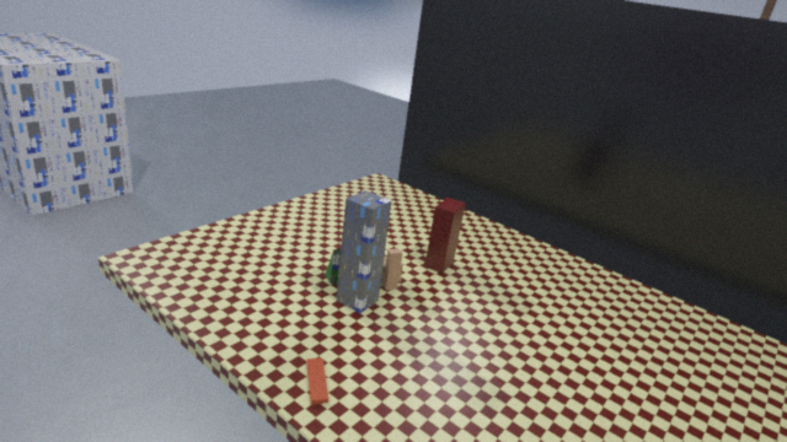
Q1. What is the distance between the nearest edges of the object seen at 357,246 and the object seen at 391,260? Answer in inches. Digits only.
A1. 1.3

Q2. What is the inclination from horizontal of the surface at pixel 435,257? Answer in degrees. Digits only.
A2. 90

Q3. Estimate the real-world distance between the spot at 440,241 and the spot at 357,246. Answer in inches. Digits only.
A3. 7.8

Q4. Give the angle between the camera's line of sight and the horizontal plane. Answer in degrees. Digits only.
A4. 26

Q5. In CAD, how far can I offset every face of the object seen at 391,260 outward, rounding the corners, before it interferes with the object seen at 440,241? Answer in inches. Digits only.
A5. 3.3

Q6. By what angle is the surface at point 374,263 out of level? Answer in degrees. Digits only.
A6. 90

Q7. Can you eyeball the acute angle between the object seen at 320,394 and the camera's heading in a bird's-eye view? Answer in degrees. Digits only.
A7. 16

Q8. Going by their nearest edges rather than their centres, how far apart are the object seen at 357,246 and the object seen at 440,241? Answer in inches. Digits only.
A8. 5.6

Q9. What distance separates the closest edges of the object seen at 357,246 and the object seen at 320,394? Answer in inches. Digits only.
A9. 4.6

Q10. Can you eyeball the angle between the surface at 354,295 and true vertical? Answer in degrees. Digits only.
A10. 0

